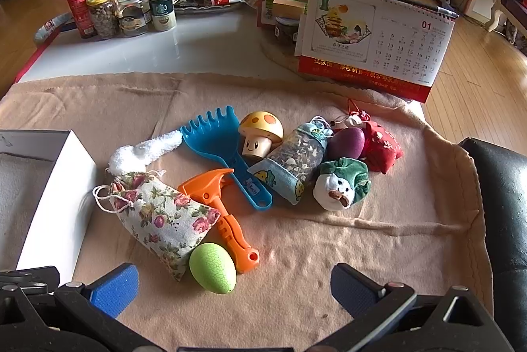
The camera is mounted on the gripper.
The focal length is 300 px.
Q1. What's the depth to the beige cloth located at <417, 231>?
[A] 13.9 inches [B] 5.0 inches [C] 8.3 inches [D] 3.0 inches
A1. [A] 13.9 inches

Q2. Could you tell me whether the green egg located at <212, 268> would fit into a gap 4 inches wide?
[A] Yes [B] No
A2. [A] Yes

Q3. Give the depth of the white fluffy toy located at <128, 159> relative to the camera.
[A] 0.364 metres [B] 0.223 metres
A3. [A] 0.364 metres

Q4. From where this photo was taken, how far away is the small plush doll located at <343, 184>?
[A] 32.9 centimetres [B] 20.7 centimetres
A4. [A] 32.9 centimetres

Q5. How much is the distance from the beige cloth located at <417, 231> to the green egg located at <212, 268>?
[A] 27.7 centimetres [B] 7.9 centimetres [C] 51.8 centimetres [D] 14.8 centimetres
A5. [A] 27.7 centimetres

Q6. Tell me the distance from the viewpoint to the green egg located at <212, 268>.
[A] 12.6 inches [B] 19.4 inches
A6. [A] 12.6 inches

